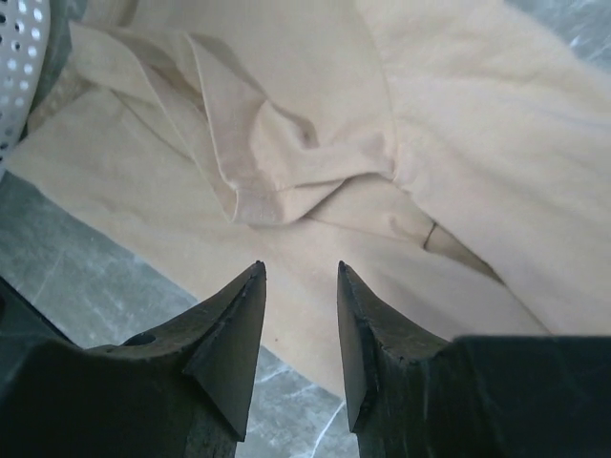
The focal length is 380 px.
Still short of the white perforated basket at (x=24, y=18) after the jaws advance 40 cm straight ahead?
nope
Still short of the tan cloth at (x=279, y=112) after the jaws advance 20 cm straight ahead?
nope
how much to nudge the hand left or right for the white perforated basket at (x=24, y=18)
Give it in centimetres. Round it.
left 17 cm
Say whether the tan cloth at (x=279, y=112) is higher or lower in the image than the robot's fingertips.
higher
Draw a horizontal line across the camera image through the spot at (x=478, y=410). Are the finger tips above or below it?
above
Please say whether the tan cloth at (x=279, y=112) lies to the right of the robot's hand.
nope
